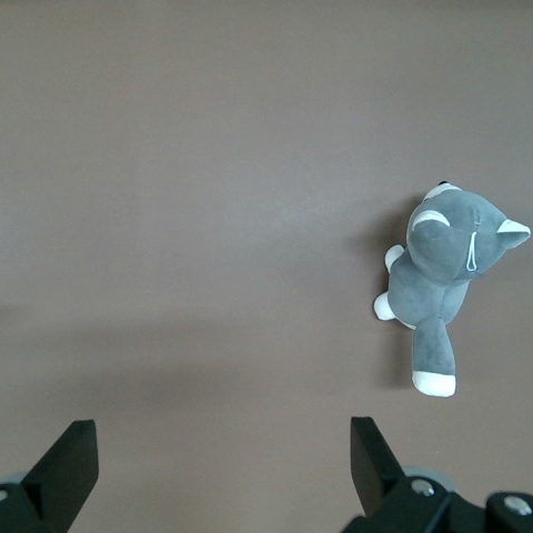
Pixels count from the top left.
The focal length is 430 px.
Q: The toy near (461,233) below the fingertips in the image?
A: No.
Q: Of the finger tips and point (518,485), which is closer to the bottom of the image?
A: Point (518,485) is closer to the bottom edge than the finger tips.
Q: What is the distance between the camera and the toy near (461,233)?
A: That's 49.5 cm.
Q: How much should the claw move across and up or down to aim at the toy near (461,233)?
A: 25.5 cm to the right and 6.1 cm up, roughly.
